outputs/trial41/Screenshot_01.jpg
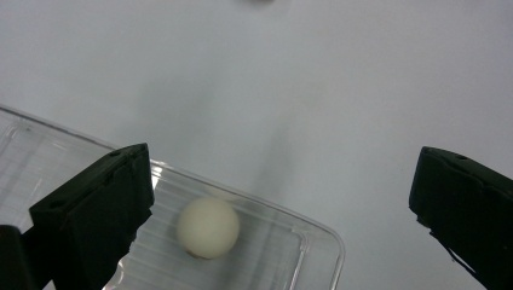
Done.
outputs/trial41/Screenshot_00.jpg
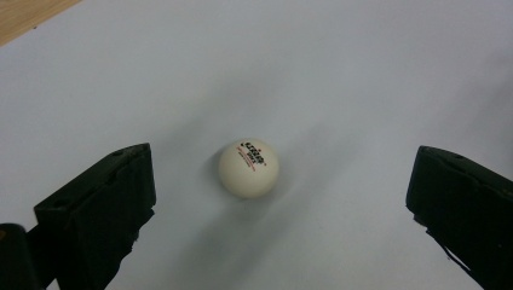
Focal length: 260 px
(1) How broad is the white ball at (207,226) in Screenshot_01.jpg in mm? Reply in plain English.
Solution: 39 mm or so.
